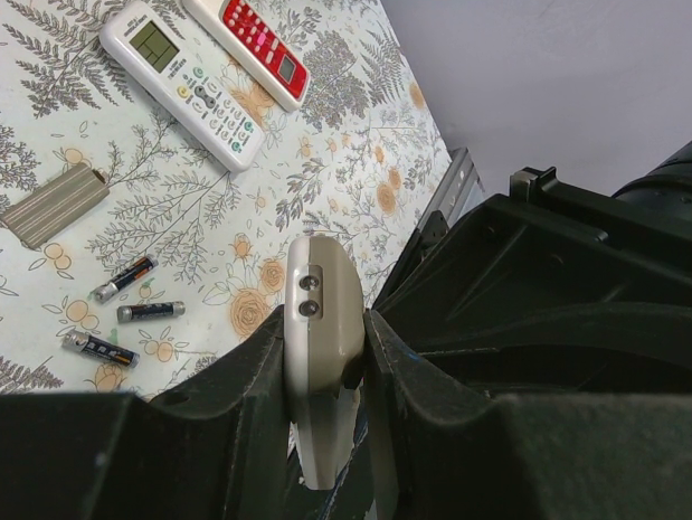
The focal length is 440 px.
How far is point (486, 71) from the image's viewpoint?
2.209ft

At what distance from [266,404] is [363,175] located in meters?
0.45

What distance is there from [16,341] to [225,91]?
0.730ft

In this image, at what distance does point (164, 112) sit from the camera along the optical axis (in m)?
0.32

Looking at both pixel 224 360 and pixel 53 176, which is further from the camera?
pixel 53 176

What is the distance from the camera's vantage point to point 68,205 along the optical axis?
0.825ft

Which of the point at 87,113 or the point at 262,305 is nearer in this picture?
the point at 87,113

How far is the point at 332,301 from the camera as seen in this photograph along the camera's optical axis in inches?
4.43

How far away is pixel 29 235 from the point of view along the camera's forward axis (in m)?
0.23

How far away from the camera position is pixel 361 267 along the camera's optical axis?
1.567 feet

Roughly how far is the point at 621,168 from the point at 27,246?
76.6 centimetres

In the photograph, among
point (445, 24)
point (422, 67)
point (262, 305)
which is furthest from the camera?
point (422, 67)

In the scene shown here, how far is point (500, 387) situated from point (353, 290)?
3.24 inches

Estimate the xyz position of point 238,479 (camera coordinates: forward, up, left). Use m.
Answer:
(0.058, -0.030, 0.015)

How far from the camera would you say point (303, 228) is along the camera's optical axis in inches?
16.33

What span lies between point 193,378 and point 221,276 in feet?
0.84

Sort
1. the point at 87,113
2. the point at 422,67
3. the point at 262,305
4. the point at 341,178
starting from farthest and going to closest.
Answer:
1. the point at 422,67
2. the point at 341,178
3. the point at 262,305
4. the point at 87,113

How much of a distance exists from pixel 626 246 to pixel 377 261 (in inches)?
13.97

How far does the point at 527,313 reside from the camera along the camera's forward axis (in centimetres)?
14.9

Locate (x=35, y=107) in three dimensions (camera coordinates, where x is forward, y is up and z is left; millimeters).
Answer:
(249, 89, 182)

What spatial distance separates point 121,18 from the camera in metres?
0.28

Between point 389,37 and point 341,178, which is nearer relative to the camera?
point 341,178

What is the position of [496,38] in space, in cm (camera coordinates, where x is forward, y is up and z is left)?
(64.1, 32.1, -21.9)
